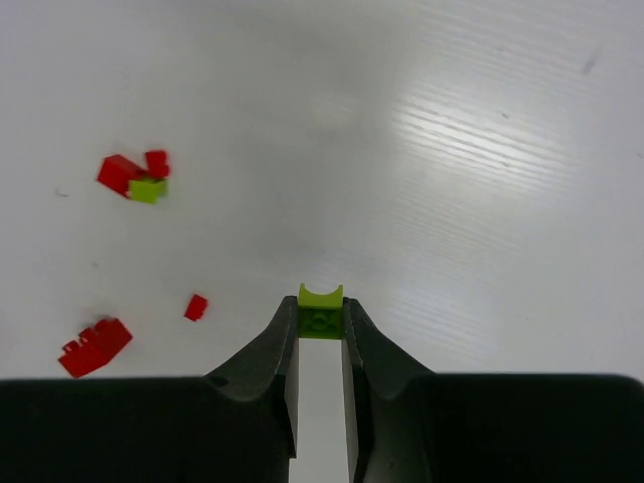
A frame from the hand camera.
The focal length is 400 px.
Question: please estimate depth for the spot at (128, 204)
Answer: roughly 0.251 m

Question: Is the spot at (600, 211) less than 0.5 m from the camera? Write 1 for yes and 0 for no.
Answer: 1

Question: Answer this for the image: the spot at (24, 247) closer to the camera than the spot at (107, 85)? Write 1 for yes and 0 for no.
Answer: 0

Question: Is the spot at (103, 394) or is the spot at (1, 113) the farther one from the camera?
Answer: the spot at (1, 113)

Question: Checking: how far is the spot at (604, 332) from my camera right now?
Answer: roughly 0.252 m

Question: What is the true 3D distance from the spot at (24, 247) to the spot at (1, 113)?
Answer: roughly 0.088 m

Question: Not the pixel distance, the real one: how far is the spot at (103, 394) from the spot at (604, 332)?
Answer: roughly 0.297 m

